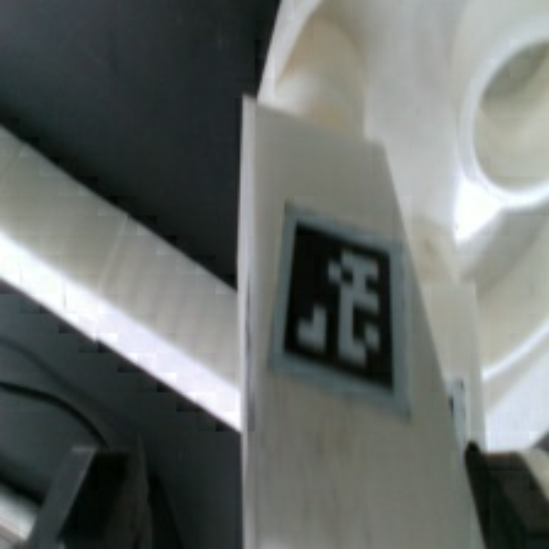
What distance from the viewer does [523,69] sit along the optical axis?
0.12 m

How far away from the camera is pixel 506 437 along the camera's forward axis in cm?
15.3

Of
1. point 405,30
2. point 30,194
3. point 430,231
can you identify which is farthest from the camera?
point 30,194

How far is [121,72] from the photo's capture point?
0.16m

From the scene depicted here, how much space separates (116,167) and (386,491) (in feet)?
0.51

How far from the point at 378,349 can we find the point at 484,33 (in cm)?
5.9

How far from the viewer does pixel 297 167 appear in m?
0.09

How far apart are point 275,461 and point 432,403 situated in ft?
0.10

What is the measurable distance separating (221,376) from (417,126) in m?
0.10

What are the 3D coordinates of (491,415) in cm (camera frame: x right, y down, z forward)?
(8.2, 3.2, 15.0)

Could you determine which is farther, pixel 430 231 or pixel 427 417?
pixel 430 231

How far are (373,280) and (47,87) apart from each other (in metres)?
0.15

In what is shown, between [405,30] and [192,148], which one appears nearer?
[405,30]

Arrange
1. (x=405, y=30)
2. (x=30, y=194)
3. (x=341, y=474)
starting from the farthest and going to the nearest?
(x=30, y=194), (x=405, y=30), (x=341, y=474)

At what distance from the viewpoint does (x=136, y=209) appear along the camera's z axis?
0.617 feet

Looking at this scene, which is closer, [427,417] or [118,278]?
[427,417]

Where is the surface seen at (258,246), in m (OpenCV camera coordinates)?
(-0.004, -0.003, 0.079)

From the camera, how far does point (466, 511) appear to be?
0.06 metres

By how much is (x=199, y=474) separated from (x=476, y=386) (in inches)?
8.95

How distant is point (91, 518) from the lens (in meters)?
0.07

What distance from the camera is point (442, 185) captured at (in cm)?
13.8

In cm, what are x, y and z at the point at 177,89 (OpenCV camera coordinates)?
(-4.0, -4.0, 15.4)

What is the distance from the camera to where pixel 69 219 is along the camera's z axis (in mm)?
177
